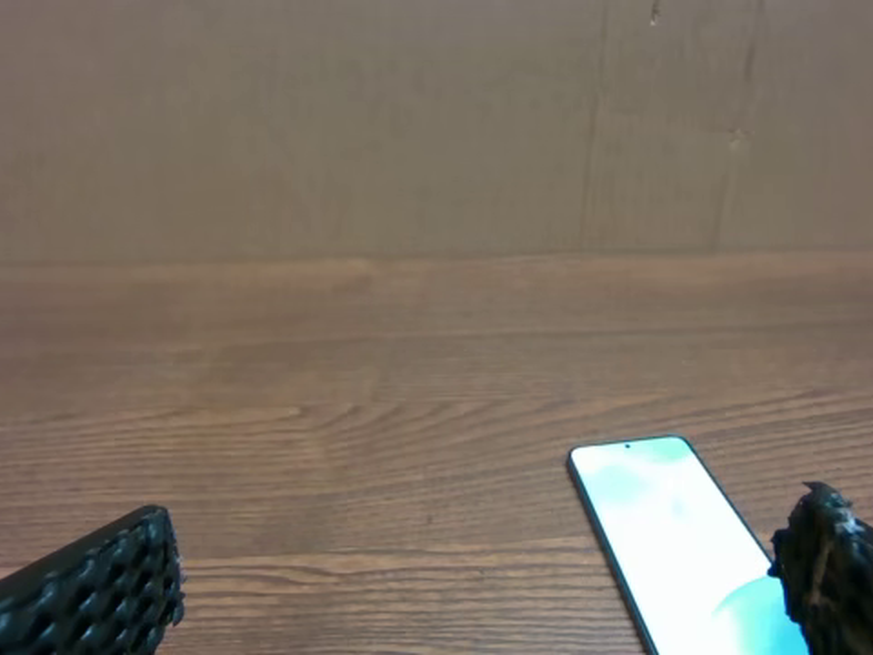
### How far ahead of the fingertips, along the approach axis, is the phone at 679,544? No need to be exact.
Around 0.14 m.

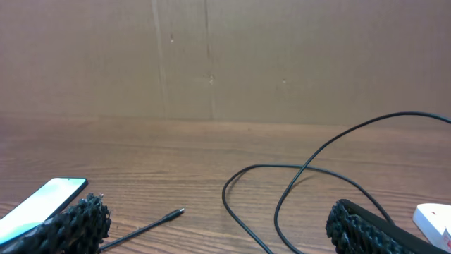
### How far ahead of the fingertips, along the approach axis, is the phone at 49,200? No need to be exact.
Around 0.21 m.

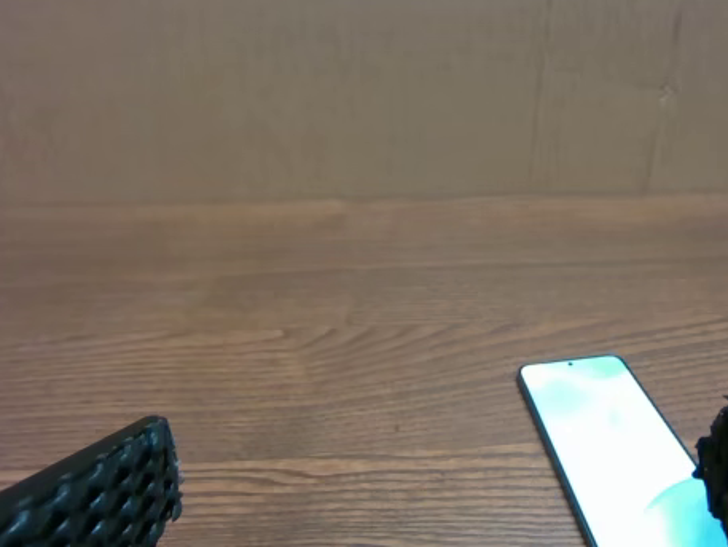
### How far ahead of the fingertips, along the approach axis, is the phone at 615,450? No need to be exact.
Around 0.14 m.

